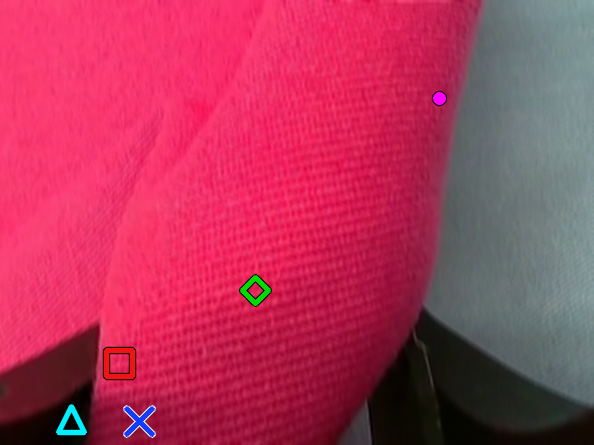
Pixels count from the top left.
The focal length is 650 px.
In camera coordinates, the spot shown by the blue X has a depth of 7.4 cm.
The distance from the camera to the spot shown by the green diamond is 7.9 cm.
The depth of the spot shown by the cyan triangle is 6.4 cm.
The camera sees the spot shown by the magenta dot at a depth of 9.4 cm.
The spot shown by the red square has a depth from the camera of 7.8 cm.
